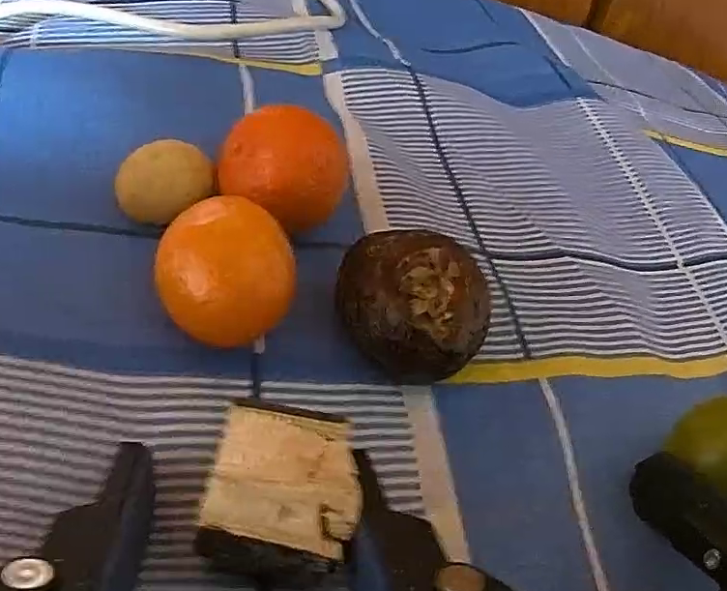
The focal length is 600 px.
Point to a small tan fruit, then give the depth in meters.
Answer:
(164, 181), 0.154 meters

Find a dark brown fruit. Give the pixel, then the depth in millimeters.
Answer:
[413,304], 139 millimeters

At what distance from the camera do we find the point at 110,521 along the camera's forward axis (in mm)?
84

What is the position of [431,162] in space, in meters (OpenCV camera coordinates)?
(0.026, -0.049, 0.217)

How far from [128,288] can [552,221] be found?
0.149 meters

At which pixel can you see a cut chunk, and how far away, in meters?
[280, 495], 0.097 meters

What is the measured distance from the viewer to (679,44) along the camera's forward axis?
0.459 meters

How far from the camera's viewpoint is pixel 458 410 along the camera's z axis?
0.477ft

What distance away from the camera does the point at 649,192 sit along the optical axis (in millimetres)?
242

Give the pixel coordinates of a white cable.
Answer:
(150, 21)

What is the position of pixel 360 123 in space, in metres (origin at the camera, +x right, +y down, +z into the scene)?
(0.000, -0.066, 0.222)

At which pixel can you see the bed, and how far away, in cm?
(14, 176), 16.2 cm

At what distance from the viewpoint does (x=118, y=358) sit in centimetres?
13.0

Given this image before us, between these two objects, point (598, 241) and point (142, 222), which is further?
point (598, 241)

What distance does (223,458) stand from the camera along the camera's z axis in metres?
0.099

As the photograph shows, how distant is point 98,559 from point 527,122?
0.244 meters

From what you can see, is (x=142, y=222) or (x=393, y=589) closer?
(x=393, y=589)

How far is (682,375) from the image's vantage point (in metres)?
0.175

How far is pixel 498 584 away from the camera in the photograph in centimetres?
7.9

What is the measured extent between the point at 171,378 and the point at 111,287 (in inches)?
1.28

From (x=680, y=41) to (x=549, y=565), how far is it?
0.513 m

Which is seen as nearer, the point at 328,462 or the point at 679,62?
the point at 328,462
